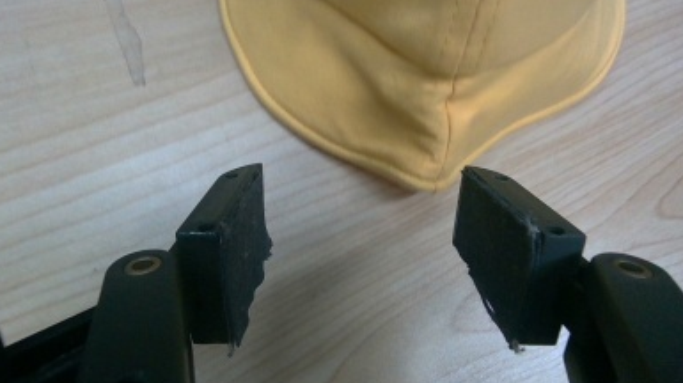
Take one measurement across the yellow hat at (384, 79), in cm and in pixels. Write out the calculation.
Physical span ≈ 15.6 cm
Endpoints: (249, 79), (598, 79)
Apparent span = 598 - 249 = 349 px
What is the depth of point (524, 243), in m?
0.073
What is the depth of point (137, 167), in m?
0.151
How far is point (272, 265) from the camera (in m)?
0.142
